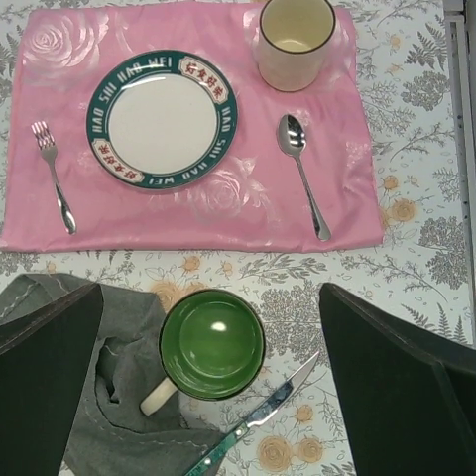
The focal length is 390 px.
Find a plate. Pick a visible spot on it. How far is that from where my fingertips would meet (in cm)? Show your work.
Where the fingertips would meet: pixel (208, 292), depth ≈ 14.9 cm
Plate: pixel (163, 111), depth ≈ 52.7 cm
Forward = object depth − fingertip depth = 52.7 − 14.9 = 37.8 cm
Right of the fingertips ≈ -6.6 cm
Down from the fingertips ≈ -19.6 cm
Straight-line distance = √(forward² + right² + down²) = √(37.8² + (-6.6)² + (-19.6)²) = 43.1 cm
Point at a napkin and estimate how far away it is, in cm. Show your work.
Position in the image: (248, 205)
Opposite edges: (10, 126), (366, 126)
Span in the image = 366 − 10 = 356 px
Actual span ≈ 47.6 cm
Depth = focal length × actual span ÷ span in the image = 390 × 47.6 ÷ 356 = 52.1 cm
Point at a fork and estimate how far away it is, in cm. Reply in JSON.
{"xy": [48, 148], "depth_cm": 53.0}
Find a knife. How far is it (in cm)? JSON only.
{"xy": [266, 411], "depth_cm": 44.8}
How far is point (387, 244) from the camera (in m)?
0.48
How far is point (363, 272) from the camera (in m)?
0.48
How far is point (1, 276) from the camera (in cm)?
50.4
